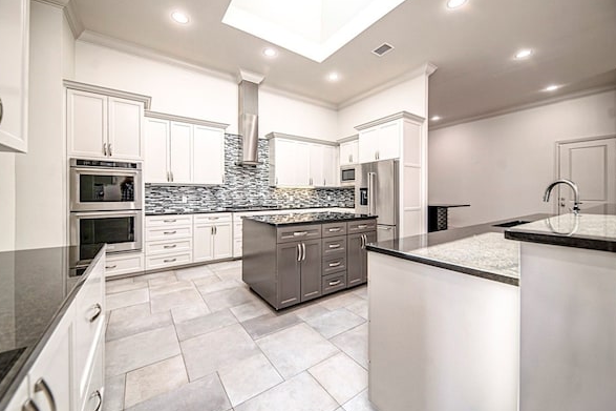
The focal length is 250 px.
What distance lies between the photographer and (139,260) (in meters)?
3.40

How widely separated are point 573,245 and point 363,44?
3.87 m

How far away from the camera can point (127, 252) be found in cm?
324

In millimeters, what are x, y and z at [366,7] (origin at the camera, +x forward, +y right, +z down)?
(3268, 775, -2615)

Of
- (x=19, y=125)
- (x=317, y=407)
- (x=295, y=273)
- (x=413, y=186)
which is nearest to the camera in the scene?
(x=19, y=125)

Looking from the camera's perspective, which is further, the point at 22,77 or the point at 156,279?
the point at 156,279

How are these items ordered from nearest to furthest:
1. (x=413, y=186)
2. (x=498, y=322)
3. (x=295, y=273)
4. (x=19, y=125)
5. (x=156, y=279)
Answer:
(x=498, y=322)
(x=19, y=125)
(x=295, y=273)
(x=156, y=279)
(x=413, y=186)

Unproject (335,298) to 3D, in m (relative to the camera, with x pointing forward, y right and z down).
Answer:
(2.84, 0.31, 1.05)

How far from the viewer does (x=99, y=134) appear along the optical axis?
3018 mm

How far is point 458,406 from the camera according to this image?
3.39ft

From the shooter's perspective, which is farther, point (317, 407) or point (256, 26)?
point (256, 26)

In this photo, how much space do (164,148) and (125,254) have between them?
1634 millimetres

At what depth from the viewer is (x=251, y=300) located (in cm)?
276

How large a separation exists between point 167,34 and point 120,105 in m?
1.24

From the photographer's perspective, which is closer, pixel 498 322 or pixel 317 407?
pixel 498 322

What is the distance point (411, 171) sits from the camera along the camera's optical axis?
4173mm

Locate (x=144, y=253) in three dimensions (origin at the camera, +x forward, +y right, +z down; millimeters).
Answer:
(3470, -2332, 685)

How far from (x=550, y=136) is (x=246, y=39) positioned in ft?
21.7

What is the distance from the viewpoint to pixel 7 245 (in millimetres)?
2057

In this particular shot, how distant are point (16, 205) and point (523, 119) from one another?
29.7 ft

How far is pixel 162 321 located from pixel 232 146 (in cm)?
324

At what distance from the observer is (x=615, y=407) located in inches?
26.4

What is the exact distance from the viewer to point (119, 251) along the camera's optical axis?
316 cm
